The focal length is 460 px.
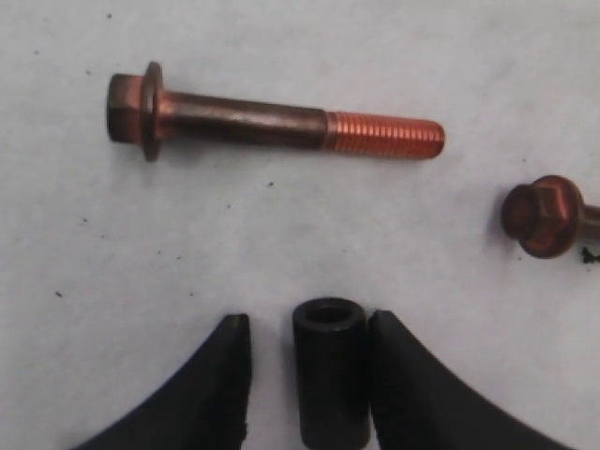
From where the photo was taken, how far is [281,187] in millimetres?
116

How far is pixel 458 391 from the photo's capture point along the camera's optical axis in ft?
0.265

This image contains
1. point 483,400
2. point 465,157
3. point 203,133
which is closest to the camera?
point 483,400

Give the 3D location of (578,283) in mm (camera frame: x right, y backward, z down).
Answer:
(80, -134, 23)

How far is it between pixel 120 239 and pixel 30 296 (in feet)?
0.085

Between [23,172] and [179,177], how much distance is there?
3.5 cm

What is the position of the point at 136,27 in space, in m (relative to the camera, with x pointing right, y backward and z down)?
(-0.037, -0.103, -0.040)

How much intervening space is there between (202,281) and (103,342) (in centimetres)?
2.9

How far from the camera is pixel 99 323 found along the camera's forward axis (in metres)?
0.118

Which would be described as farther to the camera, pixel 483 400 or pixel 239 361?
pixel 239 361

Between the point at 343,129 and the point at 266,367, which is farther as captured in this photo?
the point at 266,367

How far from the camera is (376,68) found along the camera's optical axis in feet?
0.370

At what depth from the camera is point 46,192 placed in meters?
0.109

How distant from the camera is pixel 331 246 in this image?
0.121 m

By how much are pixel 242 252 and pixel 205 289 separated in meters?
0.014

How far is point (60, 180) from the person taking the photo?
10.9 centimetres

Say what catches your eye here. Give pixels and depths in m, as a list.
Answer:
- copper-coloured bolt (273, 116): 0.103 m
- black sleeve (330, 370): 0.111 m

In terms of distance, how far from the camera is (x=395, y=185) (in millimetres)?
120
